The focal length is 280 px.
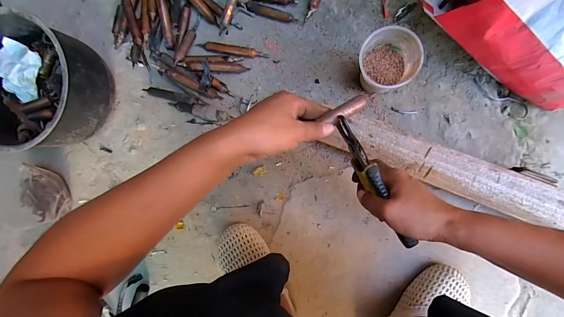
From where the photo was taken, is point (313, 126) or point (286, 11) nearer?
point (313, 126)

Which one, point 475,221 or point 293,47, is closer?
point 475,221

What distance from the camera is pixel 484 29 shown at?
401 millimetres

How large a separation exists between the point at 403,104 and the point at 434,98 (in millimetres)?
56

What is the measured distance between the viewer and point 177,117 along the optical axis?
22.95 inches

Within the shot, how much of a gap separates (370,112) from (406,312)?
36.9cm

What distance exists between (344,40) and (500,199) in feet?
1.295

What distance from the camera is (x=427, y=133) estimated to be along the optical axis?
0.527 m

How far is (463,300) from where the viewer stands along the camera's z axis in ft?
1.625

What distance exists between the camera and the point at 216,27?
1.883 ft

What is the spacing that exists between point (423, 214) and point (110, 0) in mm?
723

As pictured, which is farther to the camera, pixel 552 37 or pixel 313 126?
pixel 552 37

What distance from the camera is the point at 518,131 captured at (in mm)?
545

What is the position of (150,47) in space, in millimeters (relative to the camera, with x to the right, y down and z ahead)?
(-263, -221, 561)

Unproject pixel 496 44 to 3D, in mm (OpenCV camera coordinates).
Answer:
(321, -171, 421)

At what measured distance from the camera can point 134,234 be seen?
0.816ft

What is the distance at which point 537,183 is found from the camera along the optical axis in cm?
46.4

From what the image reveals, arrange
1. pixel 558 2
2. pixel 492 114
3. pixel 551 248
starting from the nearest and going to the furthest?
pixel 551 248
pixel 558 2
pixel 492 114

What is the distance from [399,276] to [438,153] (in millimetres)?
243

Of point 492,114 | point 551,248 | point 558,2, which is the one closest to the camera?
point 551,248

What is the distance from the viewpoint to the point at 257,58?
1.857ft

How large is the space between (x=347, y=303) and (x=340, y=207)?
188 millimetres

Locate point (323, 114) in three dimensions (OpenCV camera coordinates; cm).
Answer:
(5.1, -5.4, 34.0)
